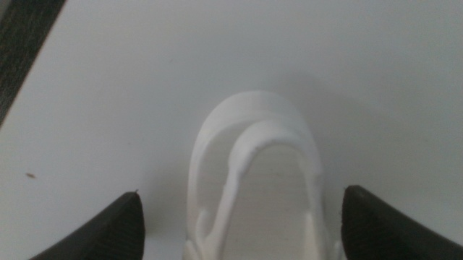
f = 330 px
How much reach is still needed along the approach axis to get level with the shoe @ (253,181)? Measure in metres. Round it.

0.02

